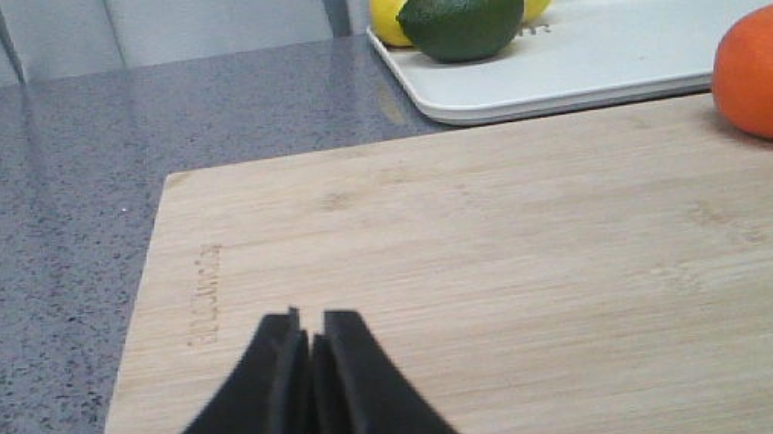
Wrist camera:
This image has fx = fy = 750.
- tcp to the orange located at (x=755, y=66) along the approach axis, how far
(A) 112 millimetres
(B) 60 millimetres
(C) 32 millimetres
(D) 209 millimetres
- D
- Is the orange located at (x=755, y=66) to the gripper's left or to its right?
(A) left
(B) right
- B
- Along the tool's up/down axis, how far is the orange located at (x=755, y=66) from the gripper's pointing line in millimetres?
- up by 10 millimetres
